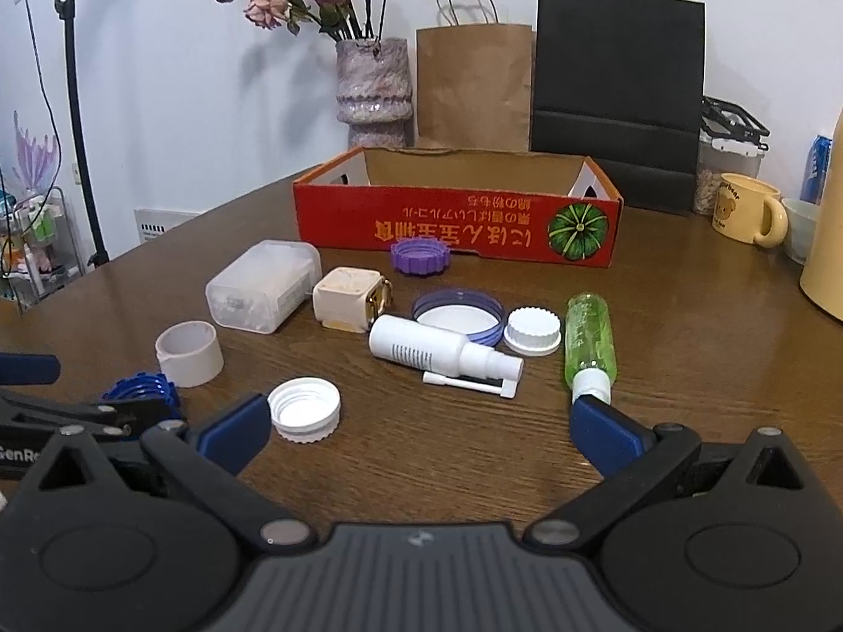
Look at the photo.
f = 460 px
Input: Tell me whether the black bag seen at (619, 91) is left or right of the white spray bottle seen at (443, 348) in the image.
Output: right
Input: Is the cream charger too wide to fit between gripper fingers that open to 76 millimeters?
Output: no
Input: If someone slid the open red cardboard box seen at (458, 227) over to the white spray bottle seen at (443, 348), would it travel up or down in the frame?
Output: down
